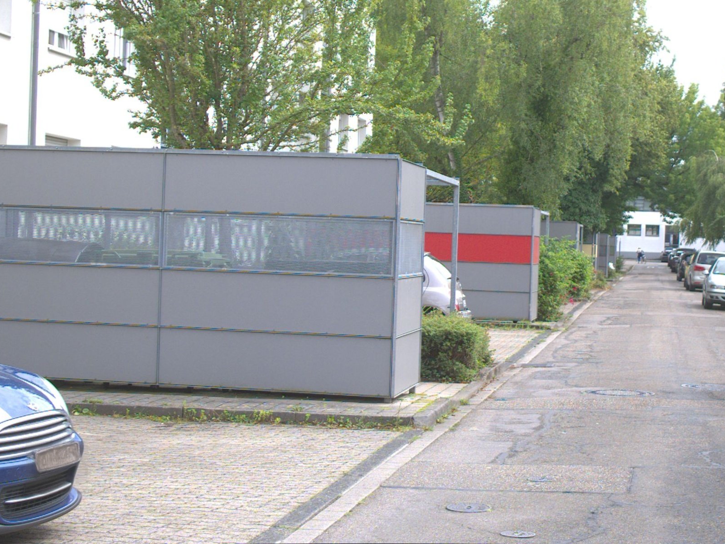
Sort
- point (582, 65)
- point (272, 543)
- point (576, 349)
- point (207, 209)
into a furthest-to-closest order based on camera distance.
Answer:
point (582, 65) > point (576, 349) > point (207, 209) > point (272, 543)

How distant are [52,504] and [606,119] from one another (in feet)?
124

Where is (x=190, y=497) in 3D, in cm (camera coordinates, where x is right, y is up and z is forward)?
(-104, -136, 939)

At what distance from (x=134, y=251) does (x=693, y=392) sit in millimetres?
6225

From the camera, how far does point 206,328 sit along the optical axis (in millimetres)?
14623

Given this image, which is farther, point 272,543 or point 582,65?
point 582,65

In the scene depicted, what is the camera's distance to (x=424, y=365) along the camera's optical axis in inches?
609

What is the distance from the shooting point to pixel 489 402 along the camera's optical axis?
617 inches

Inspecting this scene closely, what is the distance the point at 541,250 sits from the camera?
98.4ft

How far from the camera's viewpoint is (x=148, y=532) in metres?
8.28

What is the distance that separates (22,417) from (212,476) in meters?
3.10

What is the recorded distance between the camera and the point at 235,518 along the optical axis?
28.5 ft

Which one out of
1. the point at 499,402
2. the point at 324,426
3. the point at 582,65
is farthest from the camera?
the point at 582,65

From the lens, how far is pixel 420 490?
9.86m

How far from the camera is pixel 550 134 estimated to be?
4594 cm

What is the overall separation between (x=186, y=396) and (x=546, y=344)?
11677 mm

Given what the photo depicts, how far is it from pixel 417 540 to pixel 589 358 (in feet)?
45.7

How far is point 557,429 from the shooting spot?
1353 cm

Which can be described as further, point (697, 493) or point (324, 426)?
point (324, 426)

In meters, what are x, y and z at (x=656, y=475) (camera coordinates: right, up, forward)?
(2.01, -1.39, 10.65)

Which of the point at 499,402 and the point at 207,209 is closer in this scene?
the point at 207,209

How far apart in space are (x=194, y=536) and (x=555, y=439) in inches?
199

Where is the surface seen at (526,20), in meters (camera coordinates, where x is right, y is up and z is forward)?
(4.57, 6.97, 43.32)
